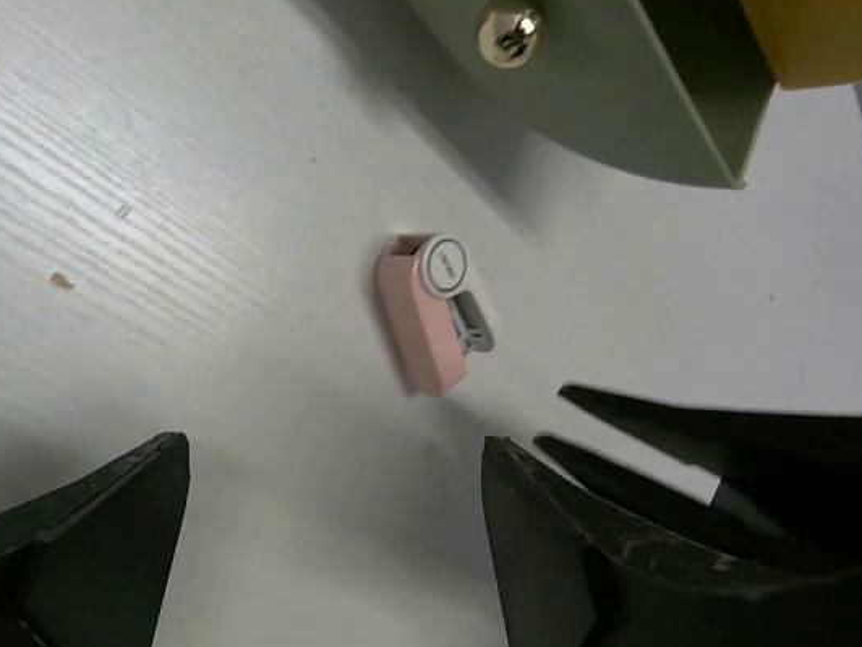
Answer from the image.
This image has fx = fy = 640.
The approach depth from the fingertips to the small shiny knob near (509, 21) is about 5 in.
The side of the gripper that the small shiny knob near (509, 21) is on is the right.
